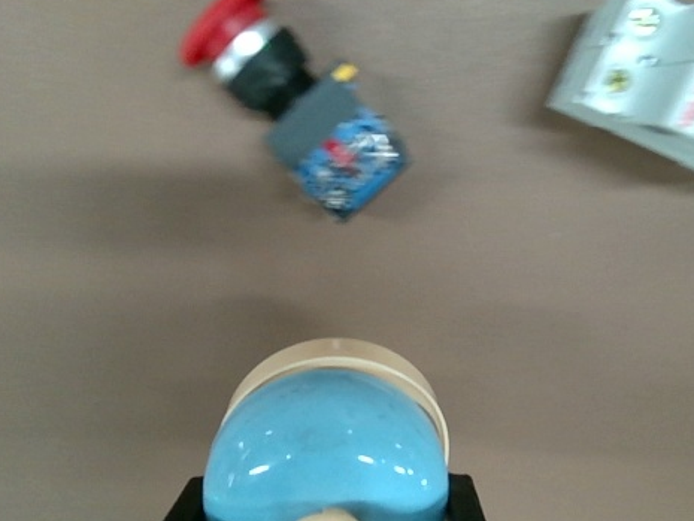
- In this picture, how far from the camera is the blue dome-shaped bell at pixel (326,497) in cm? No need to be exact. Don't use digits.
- Twelve centimetres.
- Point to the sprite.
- Not visible.
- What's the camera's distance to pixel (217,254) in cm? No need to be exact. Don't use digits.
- Twenty-three centimetres.
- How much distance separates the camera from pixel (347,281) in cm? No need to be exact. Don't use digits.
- Twenty-three centimetres.
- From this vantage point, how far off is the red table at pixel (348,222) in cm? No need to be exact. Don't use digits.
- Not visible.
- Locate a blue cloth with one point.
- No blue cloth in this image.
